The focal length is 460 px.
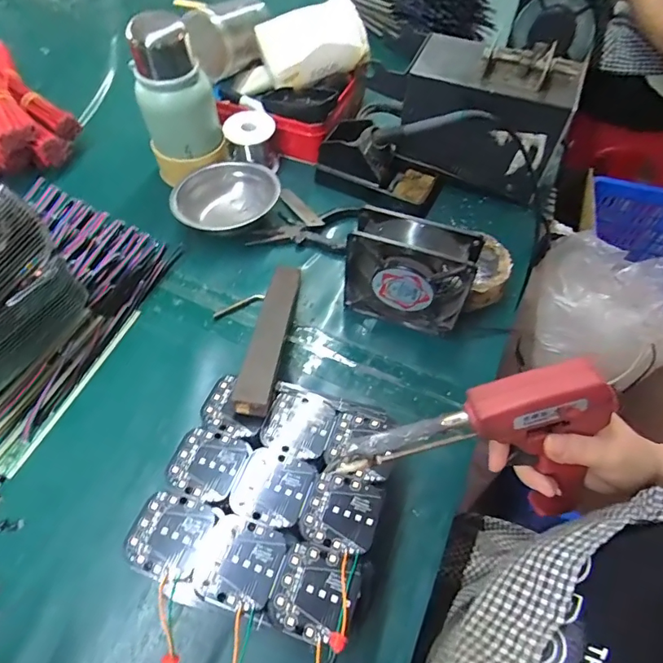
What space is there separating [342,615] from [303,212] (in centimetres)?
43.6

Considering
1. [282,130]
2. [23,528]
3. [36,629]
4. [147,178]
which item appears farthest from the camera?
[147,178]

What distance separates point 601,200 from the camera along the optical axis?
122.0 centimetres

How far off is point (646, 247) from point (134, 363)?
138.4cm

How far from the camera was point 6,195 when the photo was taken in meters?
0.341

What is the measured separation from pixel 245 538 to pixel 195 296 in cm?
28.7

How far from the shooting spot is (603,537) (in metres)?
0.262

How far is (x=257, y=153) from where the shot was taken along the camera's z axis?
0.601 m

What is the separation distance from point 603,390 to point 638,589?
0.111 meters

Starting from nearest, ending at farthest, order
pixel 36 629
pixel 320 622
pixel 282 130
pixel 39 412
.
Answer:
pixel 320 622 → pixel 36 629 → pixel 39 412 → pixel 282 130

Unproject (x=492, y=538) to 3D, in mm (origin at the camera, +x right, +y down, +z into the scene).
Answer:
(177, 228, 506)

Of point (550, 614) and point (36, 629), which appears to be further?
point (36, 629)

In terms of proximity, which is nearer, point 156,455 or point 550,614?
point 550,614

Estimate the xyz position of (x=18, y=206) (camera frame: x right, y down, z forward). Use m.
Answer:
(-0.241, -0.096, 0.353)

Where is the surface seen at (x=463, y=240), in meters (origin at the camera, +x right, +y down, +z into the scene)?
(0.121, -0.084, 0.423)

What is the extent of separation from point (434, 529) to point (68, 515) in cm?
31.7

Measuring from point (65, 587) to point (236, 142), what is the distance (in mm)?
500

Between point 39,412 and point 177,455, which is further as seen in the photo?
point 39,412

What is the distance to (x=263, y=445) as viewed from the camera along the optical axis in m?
0.366

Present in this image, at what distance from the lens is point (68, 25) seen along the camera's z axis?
0.801 meters

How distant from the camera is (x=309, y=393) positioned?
395 mm

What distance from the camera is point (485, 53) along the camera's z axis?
51.5 cm

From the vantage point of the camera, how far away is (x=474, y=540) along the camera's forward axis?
0.503m
